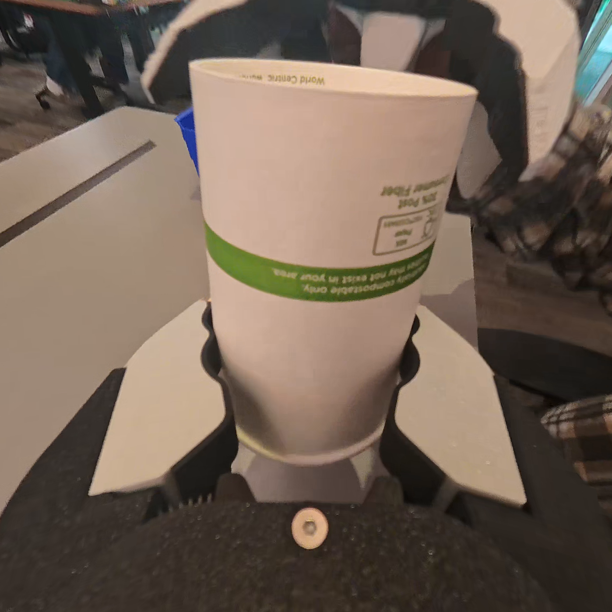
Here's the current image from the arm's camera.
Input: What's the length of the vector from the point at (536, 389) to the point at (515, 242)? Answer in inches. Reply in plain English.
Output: The 3D distance between the point at (536, 389) and the point at (515, 242) comes to 7.6 inches.
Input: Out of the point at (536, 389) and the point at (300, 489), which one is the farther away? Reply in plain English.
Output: Seen from the camera, of the point at (536, 389) and the point at (300, 489) the further one is the point at (536, 389).
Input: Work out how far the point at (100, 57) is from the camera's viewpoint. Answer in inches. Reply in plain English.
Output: The depth at the point at (100, 57) is 101.2 inches.
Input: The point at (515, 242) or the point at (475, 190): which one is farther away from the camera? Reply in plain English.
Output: Measured from the camera, the farther of the point at (515, 242) and the point at (475, 190) is the point at (515, 242).
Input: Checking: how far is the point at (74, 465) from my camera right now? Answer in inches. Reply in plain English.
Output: The point at (74, 465) sits 2.4 inches from the camera.
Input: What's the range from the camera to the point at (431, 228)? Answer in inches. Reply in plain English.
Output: The distance from the camera to the point at (431, 228) is 2.8 inches.
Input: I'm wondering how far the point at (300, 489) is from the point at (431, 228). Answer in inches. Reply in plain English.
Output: Going straight from the point at (431, 228) to the point at (300, 489) covers 8.6 inches.
